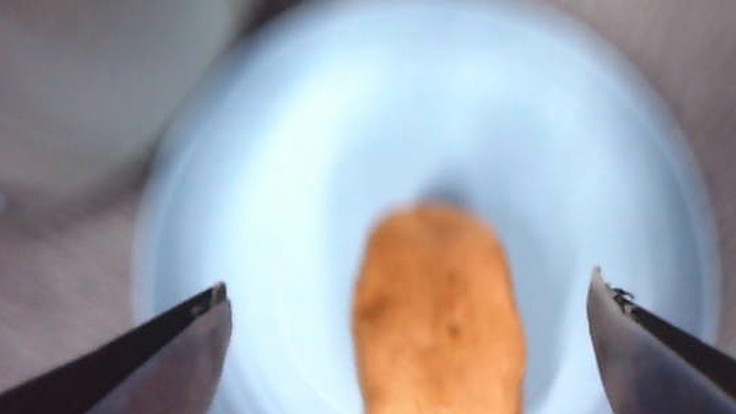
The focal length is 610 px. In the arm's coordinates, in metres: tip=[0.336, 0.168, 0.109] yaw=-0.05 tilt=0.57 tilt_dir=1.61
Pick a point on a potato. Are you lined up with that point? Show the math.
Potato: pixel (439, 348)
Spot straight below the gripper: (419, 301)
Offset right in the picture ≈ 0.006 m
Offset up in the picture ≈ -0.014 m
Picture right, in the arm's axes = (cos(yaw), sin(yaw)) = (cos(-0.05), sin(-0.05)) = (0.999, -0.050)
Picture up, in the arm's axes = (-sin(yaw), cos(yaw)) = (0.050, 0.999)
Move = offset right * picture right + offset up * picture up = 0.006 * (0.999, -0.050) + (-0.014) * (0.050, 0.999) = (0.005, -0.014) m
Target = tip + move = (0.336, 0.168) + (0.005, -0.014) = (0.341, 0.154) m
Distance to move = sqrt(0.005^2 + (-0.014)^2) = 0.015 m
Lined up (within 0.02 m)? 0.015 < 0.02, so yes
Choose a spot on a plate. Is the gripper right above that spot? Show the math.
Plate: pixel (309, 199)
Spot straight below the gripper: (419, 301)
Offset right in the picture ≈ -0.045 m
Offset up in the picture ≈ 0.039 m
Picture right, in the arm's axes = (cos(yaw), sin(yaw)) = (cos(-0.05), sin(-0.05)) = (0.999, -0.050)
Picture up, in the arm's axes = (-sin(yaw), cos(yaw)) = (0.050, 0.999)
Move = offset right * picture right + offset up * picture up = -0.045 * (0.999, -0.050) + 0.039 * (0.050, 0.999) = (-0.043, 0.041) m
Target = tip + move = (0.336, 0.168) + (-0.043, 0.041) = (0.293, 0.209) m
Distance to move = sqrt((-0.043)^2 + 0.041^2) = 0.059 m
Lined up (within 0.02 m)? 0.059 >= 0.02, so no
